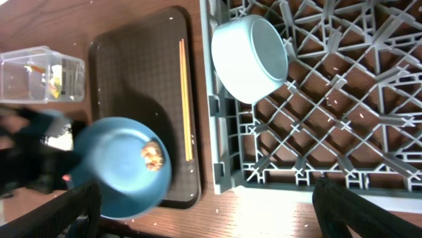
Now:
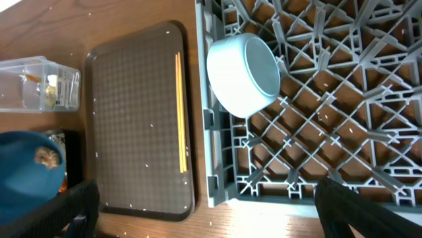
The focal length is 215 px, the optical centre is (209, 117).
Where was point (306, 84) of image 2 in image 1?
[315, 69]
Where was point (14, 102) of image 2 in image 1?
[21, 94]
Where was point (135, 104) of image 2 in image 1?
[139, 93]
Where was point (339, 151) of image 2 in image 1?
[348, 137]
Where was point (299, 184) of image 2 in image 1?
[307, 171]
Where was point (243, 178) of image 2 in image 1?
[250, 165]
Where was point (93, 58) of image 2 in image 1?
[96, 47]
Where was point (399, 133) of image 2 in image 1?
[414, 117]
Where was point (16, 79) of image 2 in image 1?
[22, 70]
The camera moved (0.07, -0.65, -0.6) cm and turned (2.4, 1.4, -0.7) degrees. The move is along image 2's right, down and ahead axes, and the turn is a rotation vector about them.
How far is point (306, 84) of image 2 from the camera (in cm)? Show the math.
In image 1: (315, 69)
Lens distortion: small
Corrected for the turn = (315, 69) rotated by (-2.4, -1.4, 0.7) degrees = (308, 80)
Shift in y = 80 − 84 = -4 px, too small to triangulate
Depth ≈ 32.9 cm
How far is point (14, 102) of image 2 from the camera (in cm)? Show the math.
In image 1: (21, 94)
Lens distortion: small
Corrected for the turn = (21, 94) rotated by (-2.4, -1.4, 0.7) degrees = (13, 100)
Shift in y = 100 − 102 = -2 px, too small to triangulate
Depth ≈ 68.0 cm
